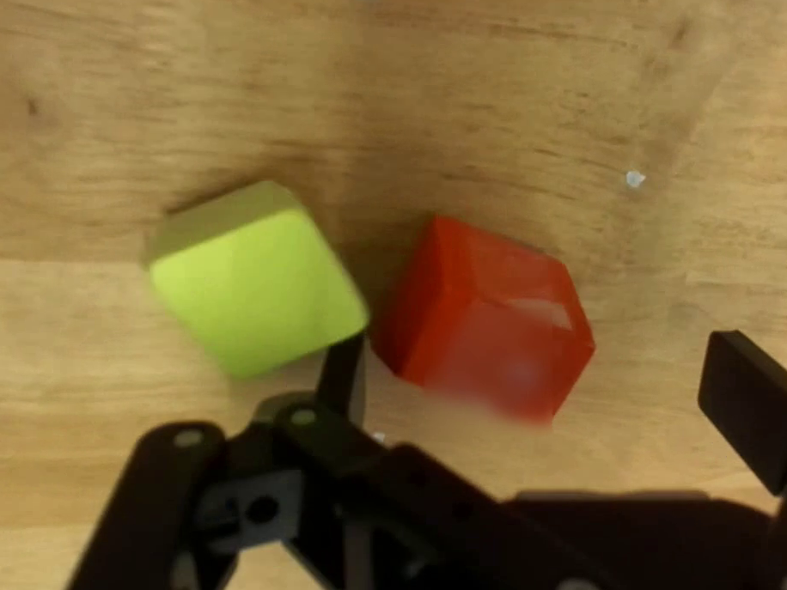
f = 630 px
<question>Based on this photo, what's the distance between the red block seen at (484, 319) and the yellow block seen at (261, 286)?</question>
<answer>4.6 centimeters.</answer>
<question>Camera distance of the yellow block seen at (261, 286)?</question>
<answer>12.1 centimeters.</answer>
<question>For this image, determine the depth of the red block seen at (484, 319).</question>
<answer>13.3 centimeters.</answer>
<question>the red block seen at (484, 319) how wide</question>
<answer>4.9 centimeters.</answer>
